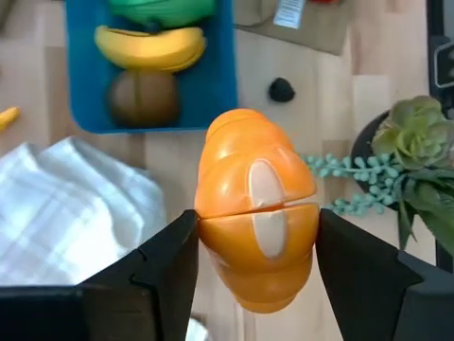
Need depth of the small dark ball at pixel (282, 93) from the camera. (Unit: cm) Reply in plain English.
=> The small dark ball at pixel (282, 93) is at a depth of 30.3 cm.
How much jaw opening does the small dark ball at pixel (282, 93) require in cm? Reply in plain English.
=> The span of the small dark ball at pixel (282, 93) from edge to edge is 2.3 cm.
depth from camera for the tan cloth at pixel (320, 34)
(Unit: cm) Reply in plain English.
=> Along the camera's viewing axis, the tan cloth at pixel (320, 34) is 32.1 cm out.
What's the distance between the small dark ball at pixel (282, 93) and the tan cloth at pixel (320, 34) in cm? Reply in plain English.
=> The vector from the small dark ball at pixel (282, 93) to the tan cloth at pixel (320, 34) has a length of 8.1 cm.
